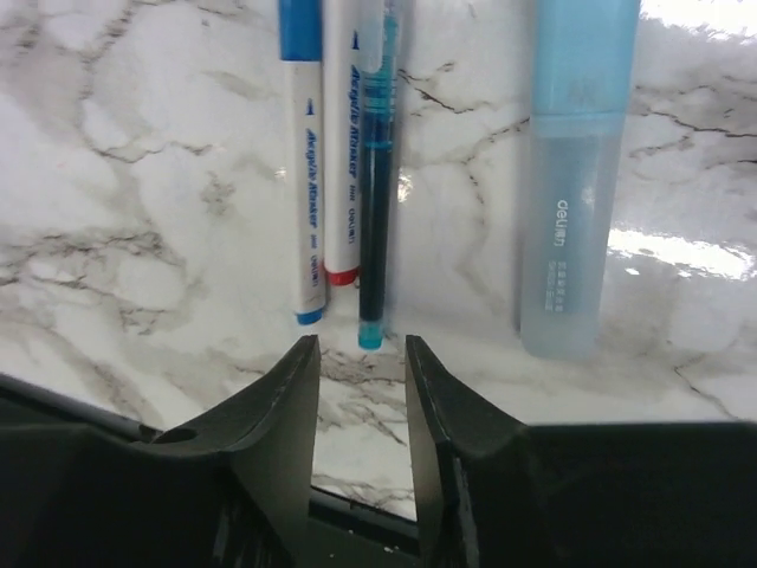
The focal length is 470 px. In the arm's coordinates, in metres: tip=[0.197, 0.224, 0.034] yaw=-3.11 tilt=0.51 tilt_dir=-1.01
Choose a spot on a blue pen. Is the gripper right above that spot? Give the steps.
Blue pen: pixel (309, 28)
Where the gripper would land: (383, 311)
Gap right in the image ≈ -0.022 m
Gap up in the image ≈ 0.093 m
Image right, in the arm's axes = (cos(yaw), sin(yaw)) = (cos(-3.11), sin(-3.11)) = (-1.000, -0.032)
Image up, in the arm's axes = (-sin(yaw), cos(yaw)) = (0.032, -1.000)
Move = gap right × image right + gap up × image up = -0.022 × (-1.000, -0.032) + 0.093 × (0.032, -1.000) = (0.025, -0.092) m
Goal = tip + move = (0.197, 0.224) + (0.025, -0.092) = (0.222, 0.132) m
Length of the move = √(0.025² + (-0.092)²) = 0.095 m
Lined up (within 0.02 m)? 0.095 ≥ 0.02, so no
